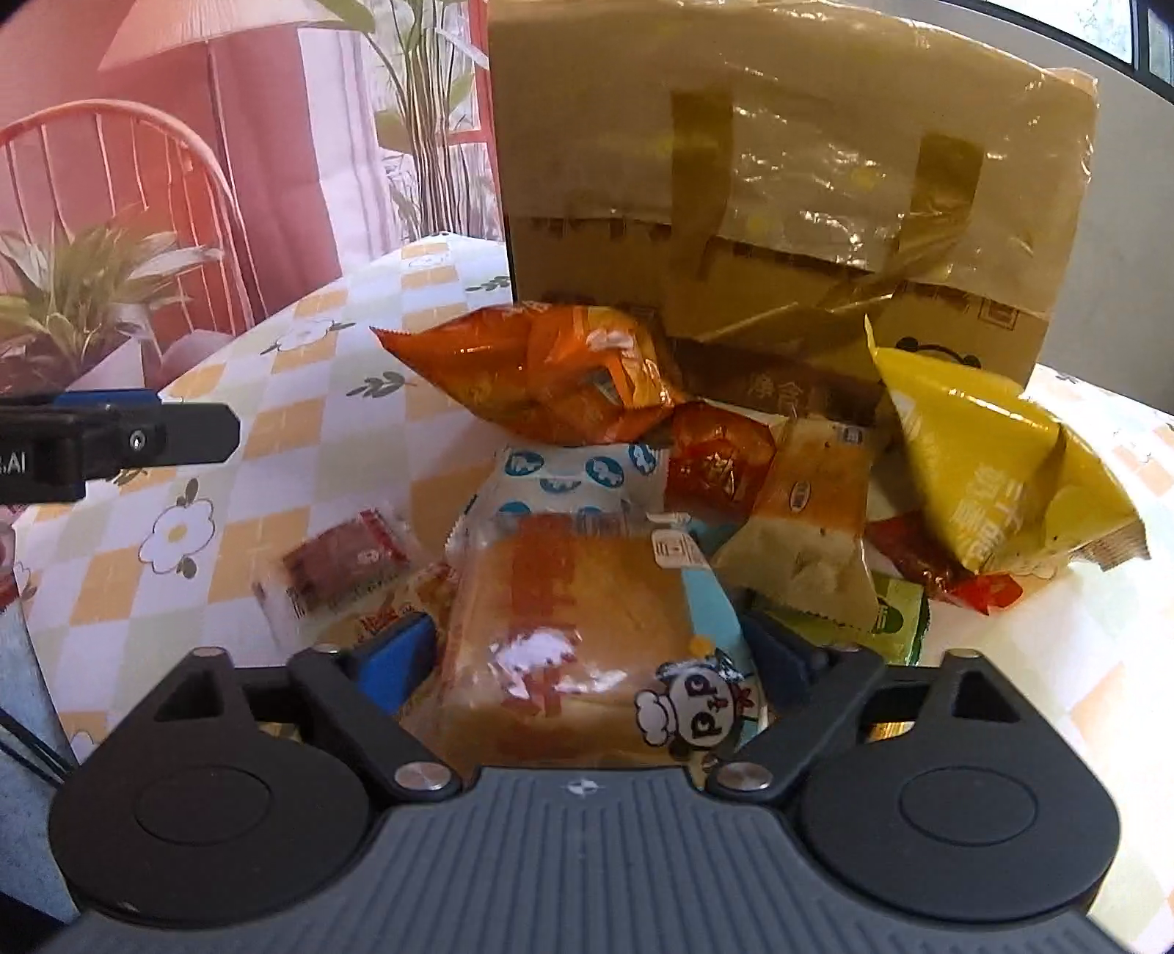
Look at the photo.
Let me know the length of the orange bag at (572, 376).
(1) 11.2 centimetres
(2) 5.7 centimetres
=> (1)
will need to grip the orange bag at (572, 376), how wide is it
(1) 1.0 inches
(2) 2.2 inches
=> (2)
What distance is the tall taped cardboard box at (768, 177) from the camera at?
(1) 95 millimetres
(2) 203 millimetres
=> (2)
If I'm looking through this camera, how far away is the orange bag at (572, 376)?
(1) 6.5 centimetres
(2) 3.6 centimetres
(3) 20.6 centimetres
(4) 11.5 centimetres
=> (3)
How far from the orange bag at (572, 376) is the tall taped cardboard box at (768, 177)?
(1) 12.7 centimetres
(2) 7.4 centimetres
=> (1)
